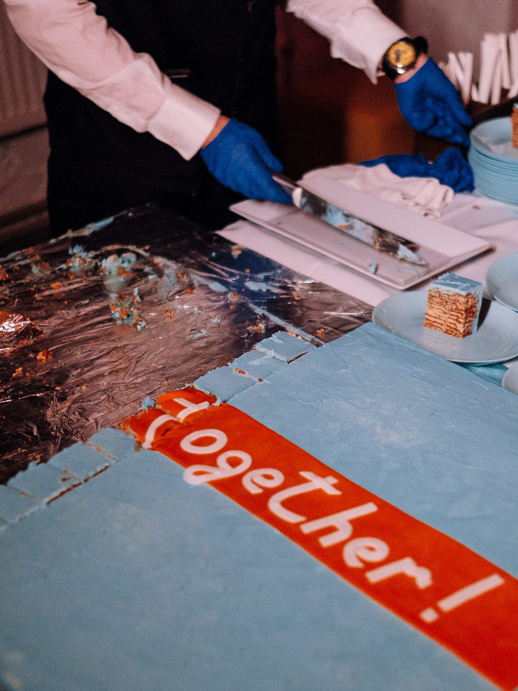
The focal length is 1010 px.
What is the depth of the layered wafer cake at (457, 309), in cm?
118.3
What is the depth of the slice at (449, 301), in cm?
118.3
